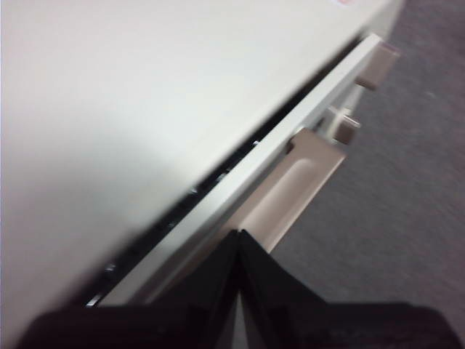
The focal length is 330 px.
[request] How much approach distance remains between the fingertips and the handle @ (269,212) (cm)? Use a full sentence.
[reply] The forward offset of the handle @ (269,212) from the gripper's fingertips along the approach axis is 1.6 cm.
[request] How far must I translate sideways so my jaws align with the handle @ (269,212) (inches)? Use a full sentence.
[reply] Taken left-right from the claw, the handle @ (269,212) is located 0.5 in right.
